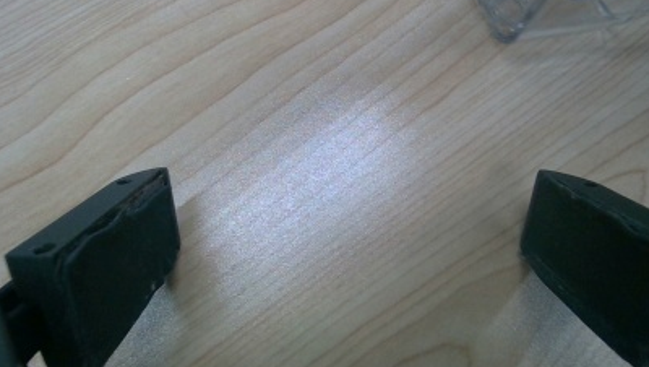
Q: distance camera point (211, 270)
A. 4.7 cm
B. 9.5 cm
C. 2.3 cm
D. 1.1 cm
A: B
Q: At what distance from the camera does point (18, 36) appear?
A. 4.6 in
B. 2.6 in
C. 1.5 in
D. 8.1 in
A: A
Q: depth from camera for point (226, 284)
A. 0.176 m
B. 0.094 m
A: B
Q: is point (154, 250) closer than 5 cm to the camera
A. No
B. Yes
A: A
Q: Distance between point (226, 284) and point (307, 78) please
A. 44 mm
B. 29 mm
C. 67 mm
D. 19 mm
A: C
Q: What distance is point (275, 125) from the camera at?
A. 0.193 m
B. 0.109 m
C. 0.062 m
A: B
